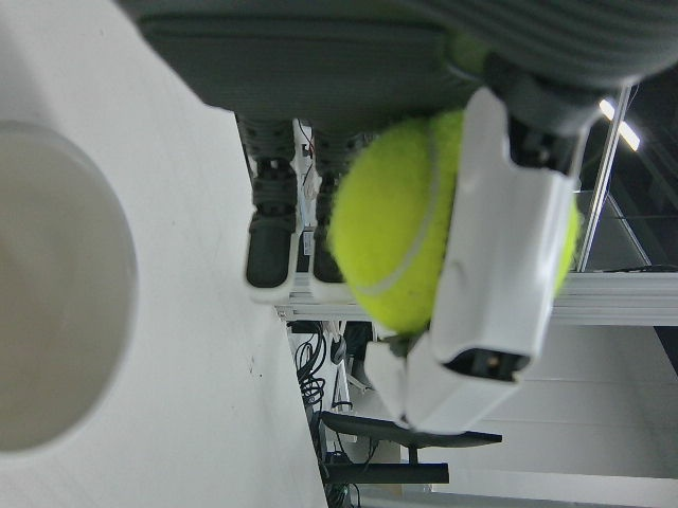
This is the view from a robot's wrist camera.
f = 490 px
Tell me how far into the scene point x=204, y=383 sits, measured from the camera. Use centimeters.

44.5

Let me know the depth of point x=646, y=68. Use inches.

2.5

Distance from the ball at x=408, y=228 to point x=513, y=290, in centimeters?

2.5

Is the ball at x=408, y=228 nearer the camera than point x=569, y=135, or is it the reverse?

point x=569, y=135

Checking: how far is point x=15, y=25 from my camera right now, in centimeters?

23.8

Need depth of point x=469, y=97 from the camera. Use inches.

3.6

